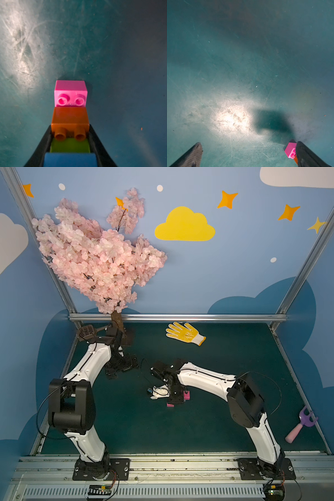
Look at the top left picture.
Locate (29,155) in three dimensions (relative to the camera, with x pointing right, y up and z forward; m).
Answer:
(-0.100, -0.124, 0.159)

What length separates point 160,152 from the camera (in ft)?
0.653

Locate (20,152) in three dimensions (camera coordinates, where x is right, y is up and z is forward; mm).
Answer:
(-111, -114, 151)

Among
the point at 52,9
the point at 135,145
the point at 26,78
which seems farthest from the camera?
the point at 135,145

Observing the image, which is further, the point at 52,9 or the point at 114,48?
the point at 114,48

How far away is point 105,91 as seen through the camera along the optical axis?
0.385 ft

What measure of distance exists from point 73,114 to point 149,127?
0.135 meters

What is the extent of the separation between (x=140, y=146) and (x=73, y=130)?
6.39 inches

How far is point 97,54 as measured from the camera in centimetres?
9.5

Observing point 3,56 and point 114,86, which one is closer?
point 3,56

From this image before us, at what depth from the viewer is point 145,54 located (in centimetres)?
10.4

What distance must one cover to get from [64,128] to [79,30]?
0.079 metres

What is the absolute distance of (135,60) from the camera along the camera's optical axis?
0.344 feet

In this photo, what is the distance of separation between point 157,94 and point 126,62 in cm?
6.1

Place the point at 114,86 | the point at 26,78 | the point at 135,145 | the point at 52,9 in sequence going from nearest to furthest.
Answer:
the point at 52,9
the point at 26,78
the point at 114,86
the point at 135,145

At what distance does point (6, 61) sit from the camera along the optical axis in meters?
0.081

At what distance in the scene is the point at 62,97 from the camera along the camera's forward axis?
3.23 inches

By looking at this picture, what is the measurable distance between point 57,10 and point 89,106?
101 millimetres

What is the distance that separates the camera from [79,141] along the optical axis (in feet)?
0.252

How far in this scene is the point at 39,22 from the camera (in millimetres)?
73

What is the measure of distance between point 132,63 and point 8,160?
0.252 m

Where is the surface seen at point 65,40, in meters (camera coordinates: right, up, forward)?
(-0.017, 0.037, 0.083)
